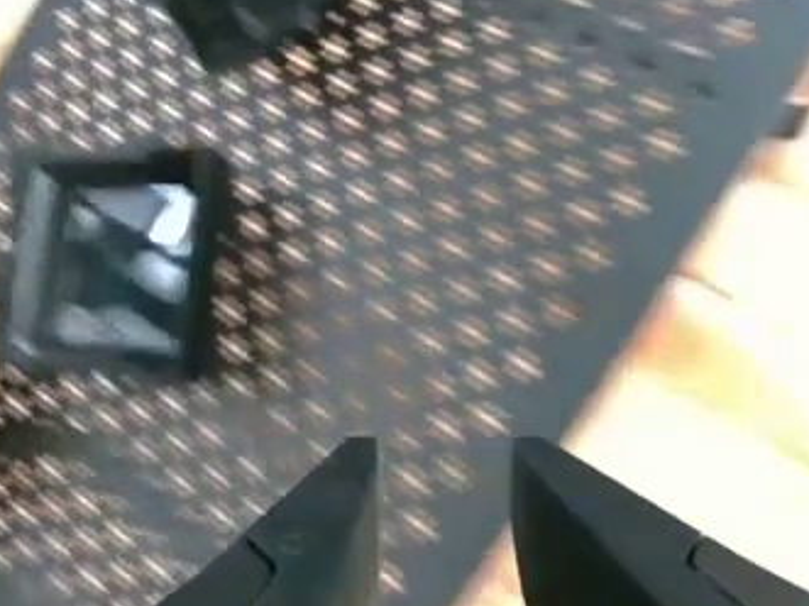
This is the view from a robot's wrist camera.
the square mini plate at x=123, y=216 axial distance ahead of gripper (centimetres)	12.9
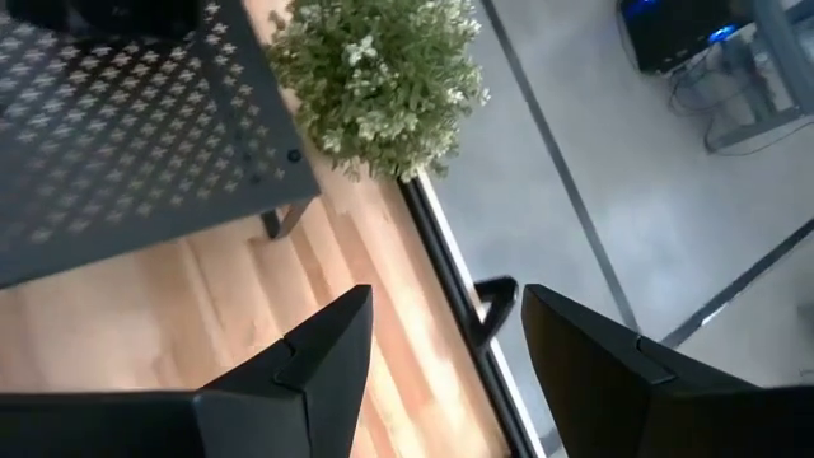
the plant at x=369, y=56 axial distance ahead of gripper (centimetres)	22.3
